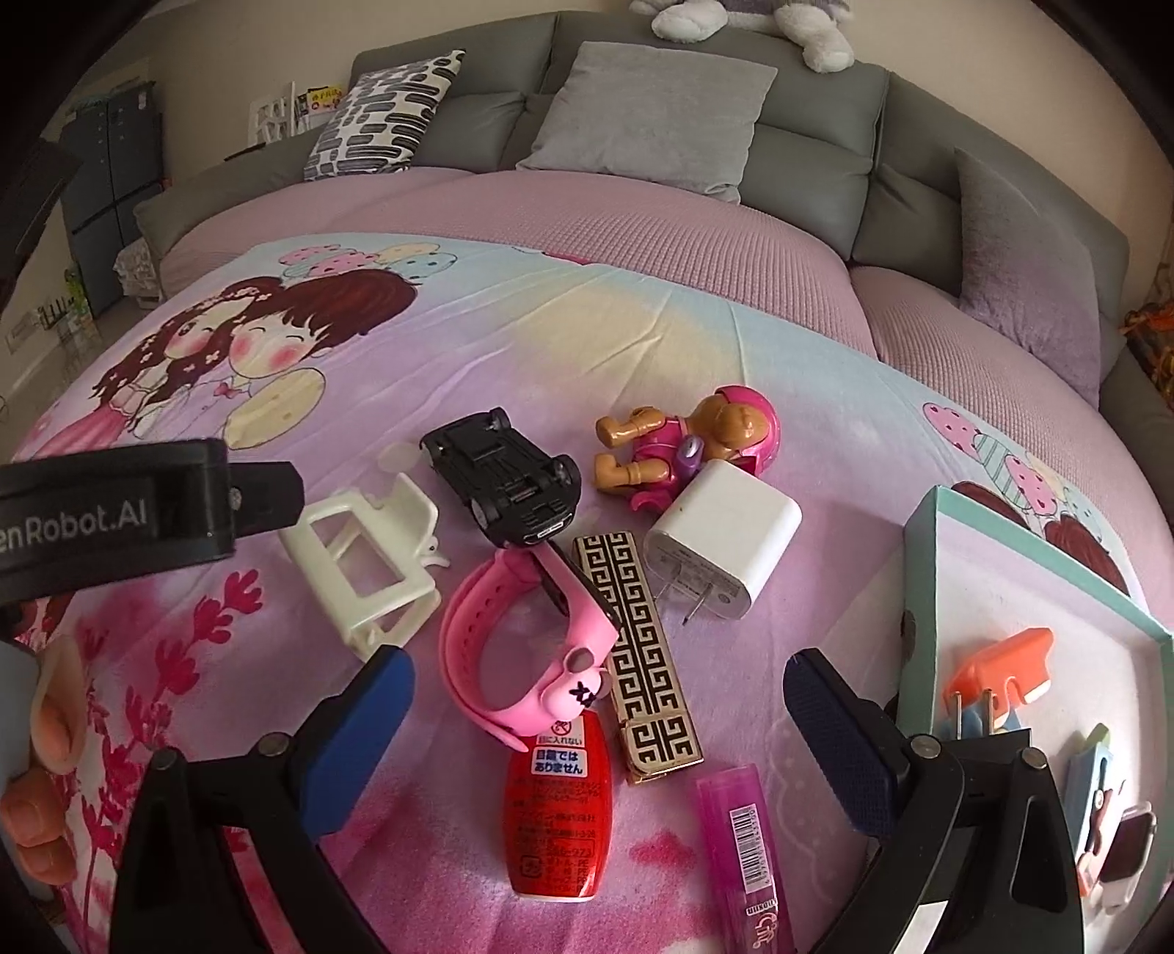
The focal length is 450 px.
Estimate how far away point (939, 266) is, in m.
0.56
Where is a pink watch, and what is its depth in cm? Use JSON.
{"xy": [569, 687], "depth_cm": 9.9}
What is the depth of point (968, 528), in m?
0.16
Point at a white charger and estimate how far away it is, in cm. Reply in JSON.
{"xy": [723, 534], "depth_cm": 14.2}
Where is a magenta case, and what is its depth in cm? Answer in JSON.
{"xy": [735, 820], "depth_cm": 9.8}
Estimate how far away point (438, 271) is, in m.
0.30
